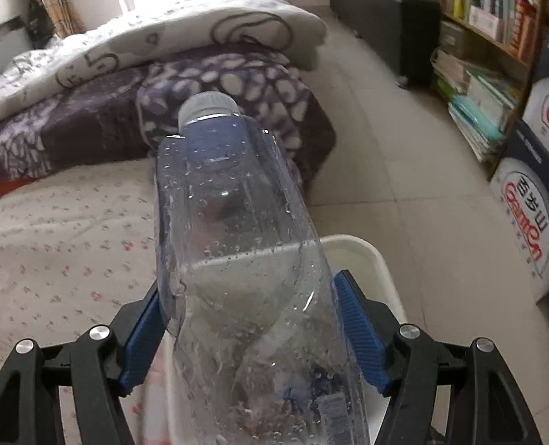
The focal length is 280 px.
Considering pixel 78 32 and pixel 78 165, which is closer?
pixel 78 165

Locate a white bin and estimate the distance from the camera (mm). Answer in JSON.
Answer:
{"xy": [369, 256], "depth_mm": 281}

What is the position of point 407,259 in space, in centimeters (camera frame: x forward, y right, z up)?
(55.0, 28.4, -8.1)

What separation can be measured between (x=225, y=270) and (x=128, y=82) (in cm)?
50.8

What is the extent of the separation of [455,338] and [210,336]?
0.55 meters

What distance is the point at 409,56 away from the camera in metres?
0.83

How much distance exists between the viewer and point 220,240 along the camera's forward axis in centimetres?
9.7

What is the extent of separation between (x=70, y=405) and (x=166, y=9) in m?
1.33

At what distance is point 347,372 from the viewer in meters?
0.08

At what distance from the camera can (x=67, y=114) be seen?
1.358 ft

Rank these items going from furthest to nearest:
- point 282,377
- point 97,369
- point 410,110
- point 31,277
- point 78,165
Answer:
point 410,110
point 78,165
point 31,277
point 282,377
point 97,369

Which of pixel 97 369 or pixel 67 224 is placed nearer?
pixel 97 369

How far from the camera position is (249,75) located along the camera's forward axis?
15.25 inches

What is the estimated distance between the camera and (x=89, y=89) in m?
0.45

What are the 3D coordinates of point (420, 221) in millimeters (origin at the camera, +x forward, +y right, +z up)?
(599, 346, -2)

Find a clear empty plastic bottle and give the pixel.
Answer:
[242,247]

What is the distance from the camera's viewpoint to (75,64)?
17.98 inches

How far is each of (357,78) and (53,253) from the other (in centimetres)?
119.3

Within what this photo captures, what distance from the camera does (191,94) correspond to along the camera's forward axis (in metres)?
0.38
